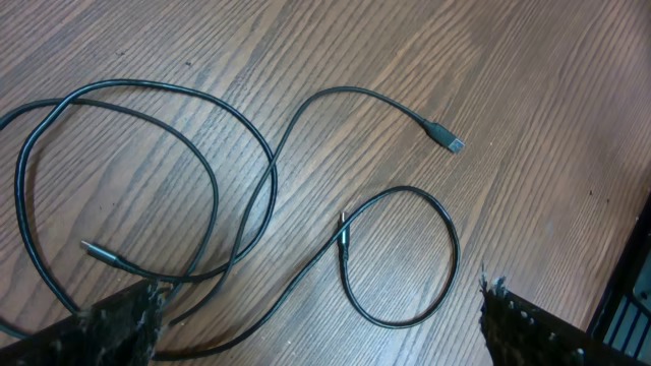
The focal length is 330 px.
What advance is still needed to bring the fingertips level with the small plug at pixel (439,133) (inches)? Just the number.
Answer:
10
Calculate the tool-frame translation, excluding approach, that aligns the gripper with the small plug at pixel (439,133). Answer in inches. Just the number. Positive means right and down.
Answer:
(4, 1)
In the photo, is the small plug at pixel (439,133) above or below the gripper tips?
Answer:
above
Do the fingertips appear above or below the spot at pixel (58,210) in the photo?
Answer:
below
